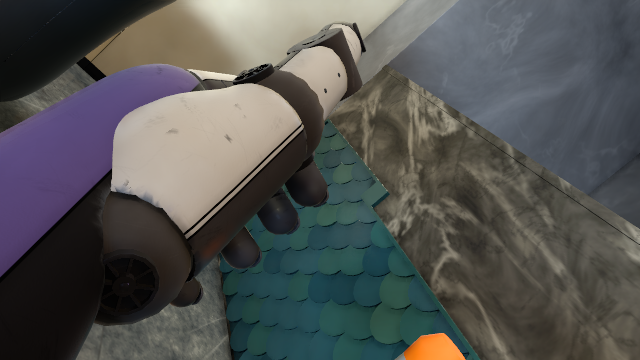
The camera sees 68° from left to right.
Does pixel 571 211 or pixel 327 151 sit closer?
pixel 571 211

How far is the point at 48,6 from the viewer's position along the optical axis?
104.2 cm

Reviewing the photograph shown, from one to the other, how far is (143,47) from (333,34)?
8.450 ft

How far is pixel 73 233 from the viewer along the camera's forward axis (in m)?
0.105

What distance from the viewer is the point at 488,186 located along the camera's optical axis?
1.444m

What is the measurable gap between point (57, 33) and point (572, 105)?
2.692 m

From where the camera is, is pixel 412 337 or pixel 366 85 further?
pixel 366 85

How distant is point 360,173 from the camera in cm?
189.0

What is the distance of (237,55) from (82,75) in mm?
807

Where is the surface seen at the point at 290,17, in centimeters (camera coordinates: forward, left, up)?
(260.6, 16.2, 89.4)

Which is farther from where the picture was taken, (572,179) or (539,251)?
(572,179)

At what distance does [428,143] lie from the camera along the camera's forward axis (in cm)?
175.7

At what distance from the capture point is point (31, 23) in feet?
3.455

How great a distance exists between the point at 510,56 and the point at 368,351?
1.870m

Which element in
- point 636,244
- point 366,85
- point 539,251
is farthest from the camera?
point 366,85

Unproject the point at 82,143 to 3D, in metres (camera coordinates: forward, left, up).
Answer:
(0.124, 0.062, 0.010)

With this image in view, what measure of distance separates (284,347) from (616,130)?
2.588m

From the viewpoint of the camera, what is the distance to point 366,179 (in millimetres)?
1844

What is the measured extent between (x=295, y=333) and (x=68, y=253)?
1.536 meters

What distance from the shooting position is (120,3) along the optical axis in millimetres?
1145

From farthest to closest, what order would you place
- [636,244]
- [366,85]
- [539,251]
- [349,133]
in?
[366,85], [349,133], [539,251], [636,244]

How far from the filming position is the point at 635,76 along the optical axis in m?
2.817

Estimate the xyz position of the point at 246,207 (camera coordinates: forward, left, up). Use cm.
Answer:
(15.0, 2.3, -0.9)
